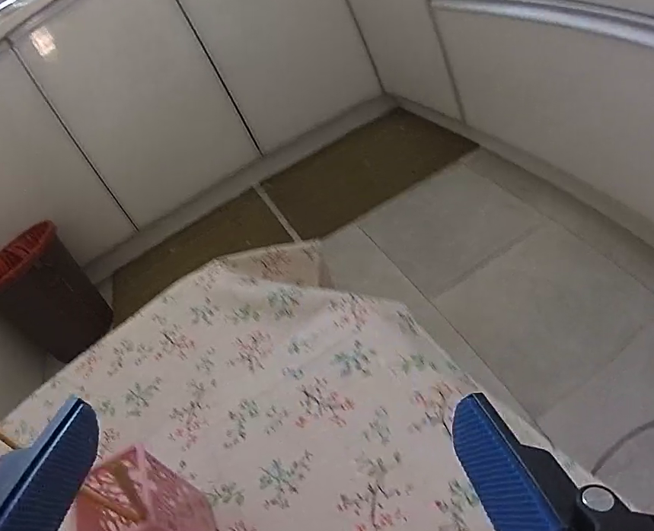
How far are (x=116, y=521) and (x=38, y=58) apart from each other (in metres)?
1.05

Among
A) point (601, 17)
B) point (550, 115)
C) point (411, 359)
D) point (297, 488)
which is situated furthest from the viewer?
point (550, 115)

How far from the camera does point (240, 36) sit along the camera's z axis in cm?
106.6

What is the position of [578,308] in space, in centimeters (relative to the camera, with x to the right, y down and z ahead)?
(39.6, 6.4, 66.2)

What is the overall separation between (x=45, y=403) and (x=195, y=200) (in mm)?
818

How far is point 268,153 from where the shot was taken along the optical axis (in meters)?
1.27

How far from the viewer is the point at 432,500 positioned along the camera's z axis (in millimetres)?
303

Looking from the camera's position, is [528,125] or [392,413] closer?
[392,413]

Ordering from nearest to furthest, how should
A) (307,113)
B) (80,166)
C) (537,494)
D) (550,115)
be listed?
(537,494) → (550,115) → (80,166) → (307,113)

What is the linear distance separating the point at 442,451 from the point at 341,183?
918mm

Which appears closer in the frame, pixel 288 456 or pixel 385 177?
pixel 288 456

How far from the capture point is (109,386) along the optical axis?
1.673ft

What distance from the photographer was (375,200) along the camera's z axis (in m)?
1.07

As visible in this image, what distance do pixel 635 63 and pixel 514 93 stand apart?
30.7 centimetres

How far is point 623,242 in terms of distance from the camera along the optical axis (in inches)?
27.98

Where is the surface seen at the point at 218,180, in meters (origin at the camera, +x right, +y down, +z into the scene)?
(-0.296, -0.234, 1.253)

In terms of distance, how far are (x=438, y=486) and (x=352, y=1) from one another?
1.15m

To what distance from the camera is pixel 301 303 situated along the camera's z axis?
508 mm

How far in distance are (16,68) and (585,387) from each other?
1.31 m

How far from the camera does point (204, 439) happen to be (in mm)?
416

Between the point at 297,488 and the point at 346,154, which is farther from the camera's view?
the point at 346,154

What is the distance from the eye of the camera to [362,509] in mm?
315

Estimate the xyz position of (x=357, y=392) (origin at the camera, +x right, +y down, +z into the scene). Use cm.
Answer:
(2.7, 11.0, 39.7)
